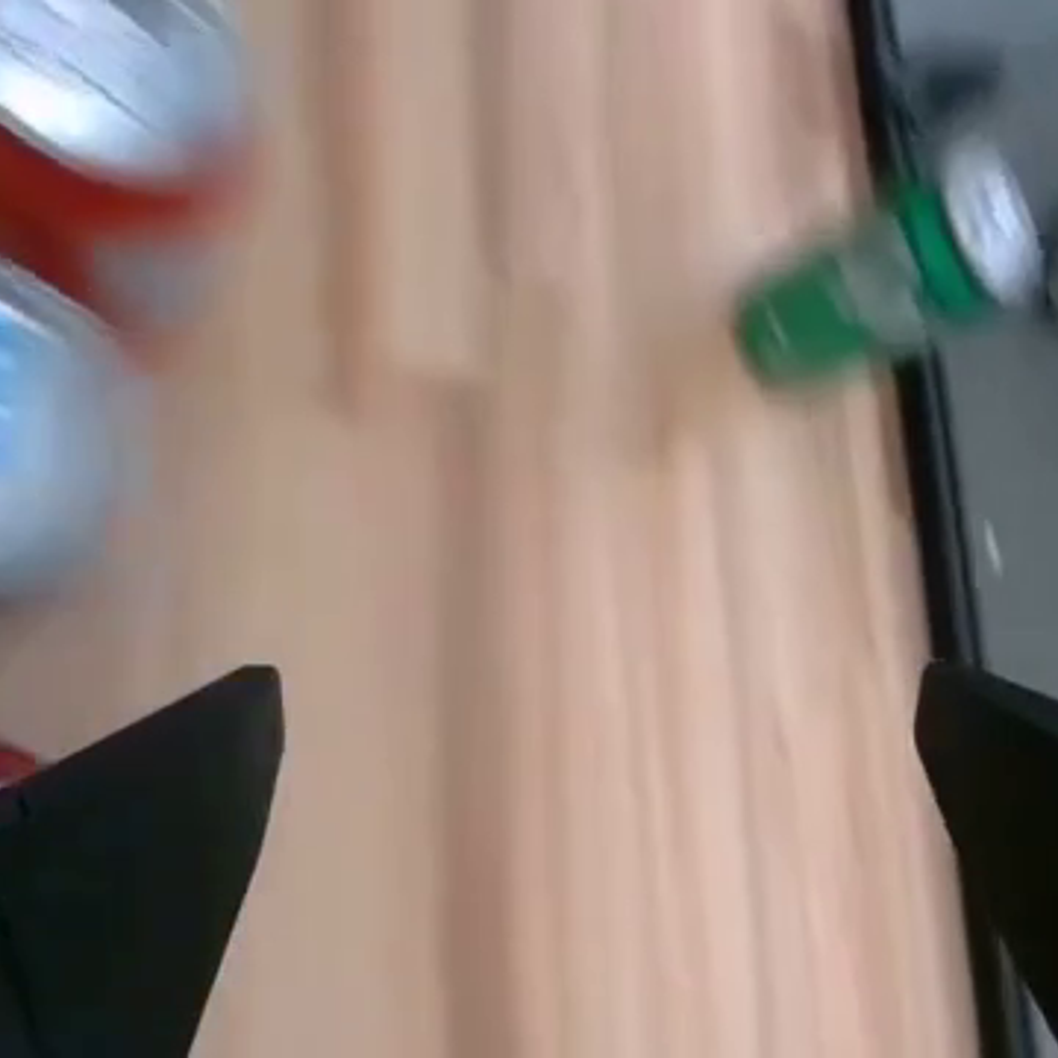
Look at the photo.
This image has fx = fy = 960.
Input: First claim: the red can at 80,113 is not nearer the camera than the green can at 936,263. Second claim: the green can at 936,263 is not nearer the camera than the red can at 80,113. Which is accurate, the second claim or the first claim?
Output: the second claim
Input: Suppose this photo were printed on window glass so it reads correctly from indoors. Seen from outdoors, is the red can at 80,113 to the left or right of the green can at 936,263?
Output: right
Input: If the robot exchanged the positions of the green can at 936,263 and the red can at 80,113, would the green can at 936,263 appear on the left or right of the red can at 80,113?
Output: left
Input: A gripper starting at the camera moves straight at a fixed speed. Which of the red can at 80,113 or the green can at 936,263 takes more time to reach?
Output: the green can
